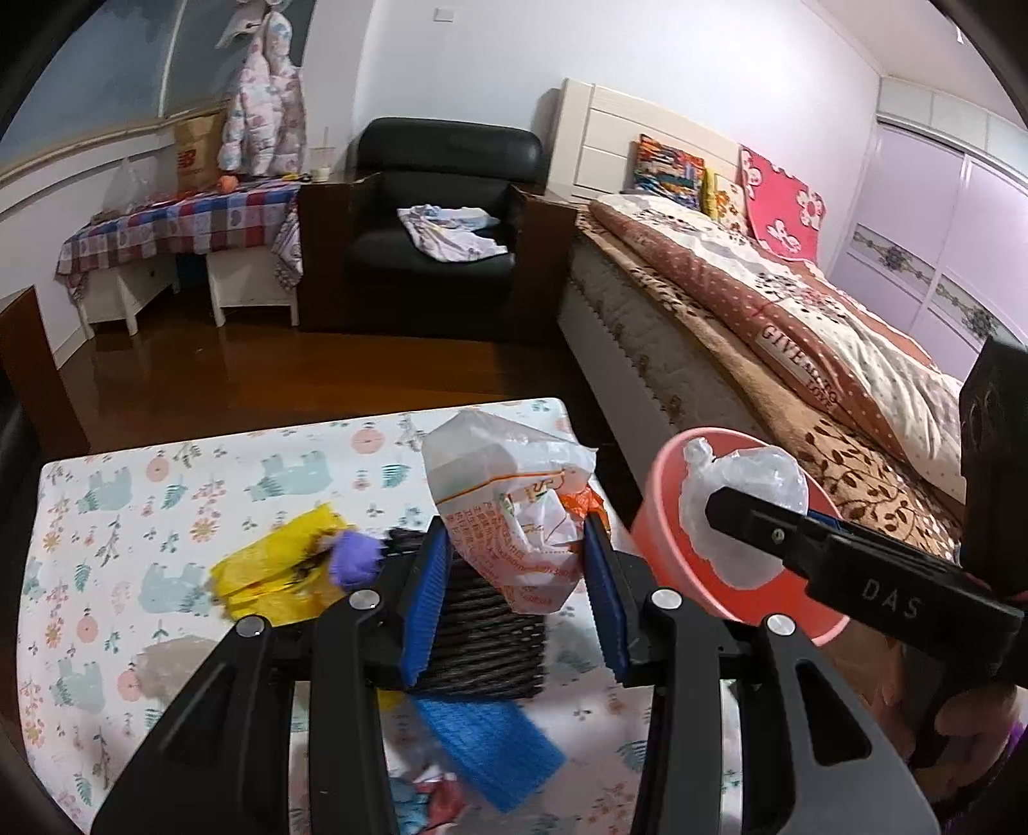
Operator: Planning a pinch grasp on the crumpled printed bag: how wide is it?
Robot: 4.4 cm
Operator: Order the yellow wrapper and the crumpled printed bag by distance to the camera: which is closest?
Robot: The crumpled printed bag
